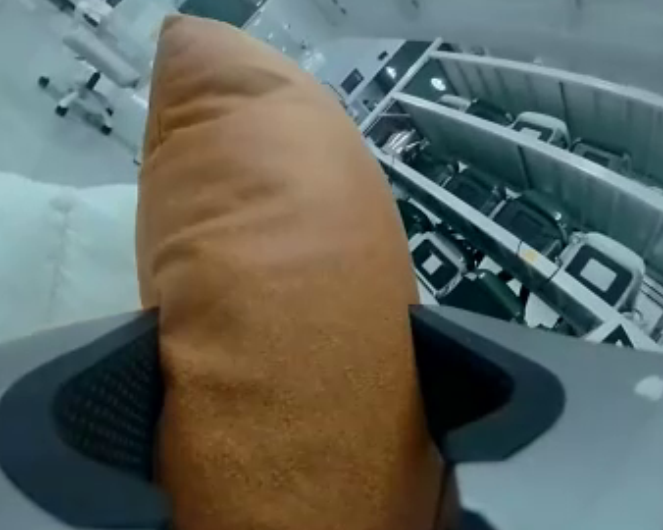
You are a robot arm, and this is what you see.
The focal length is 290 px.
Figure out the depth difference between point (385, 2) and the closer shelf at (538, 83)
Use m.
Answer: 1.5 meters
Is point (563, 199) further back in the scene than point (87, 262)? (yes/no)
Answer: Yes
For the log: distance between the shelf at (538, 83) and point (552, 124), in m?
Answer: 0.3 meters
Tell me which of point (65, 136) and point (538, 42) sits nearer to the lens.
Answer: Point (65, 136)
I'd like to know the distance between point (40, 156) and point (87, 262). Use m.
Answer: 1.0 meters
